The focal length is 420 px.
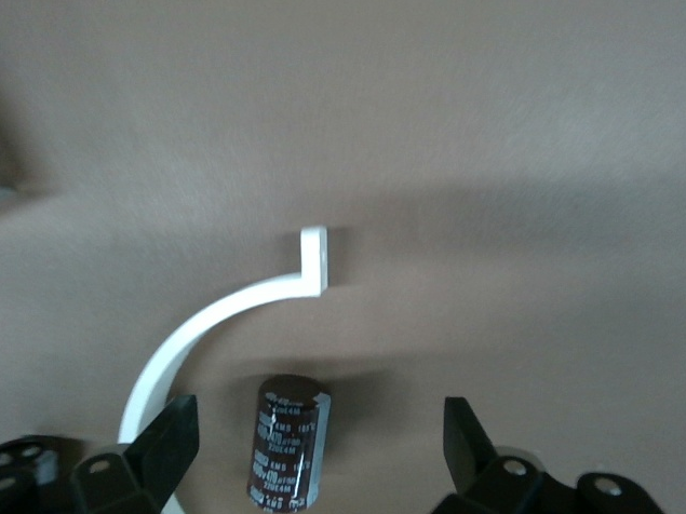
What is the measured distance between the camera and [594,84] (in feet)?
0.551

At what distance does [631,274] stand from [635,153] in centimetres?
5.1

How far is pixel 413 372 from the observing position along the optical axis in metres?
0.185

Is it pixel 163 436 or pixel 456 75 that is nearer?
pixel 163 436

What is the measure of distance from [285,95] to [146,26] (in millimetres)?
64

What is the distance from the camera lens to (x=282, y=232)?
0.180 m

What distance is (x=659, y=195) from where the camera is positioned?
0.564ft

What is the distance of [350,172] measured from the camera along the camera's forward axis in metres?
0.176

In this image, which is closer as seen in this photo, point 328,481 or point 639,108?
point 639,108

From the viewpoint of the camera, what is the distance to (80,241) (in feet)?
0.602

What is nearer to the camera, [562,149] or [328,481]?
[562,149]

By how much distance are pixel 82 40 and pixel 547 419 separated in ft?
0.845

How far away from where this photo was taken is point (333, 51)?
6.70 inches

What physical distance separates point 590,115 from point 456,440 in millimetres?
138

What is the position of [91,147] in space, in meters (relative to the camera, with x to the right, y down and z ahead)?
(-0.107, -0.047, 0.179)

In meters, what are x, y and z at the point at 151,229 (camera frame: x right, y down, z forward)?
(-0.083, -0.012, 0.182)

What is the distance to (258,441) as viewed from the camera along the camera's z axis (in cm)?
16.6

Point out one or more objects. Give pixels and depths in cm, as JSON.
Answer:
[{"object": "dark electrolytic capacitor", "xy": [288, 441], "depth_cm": 16.1}]
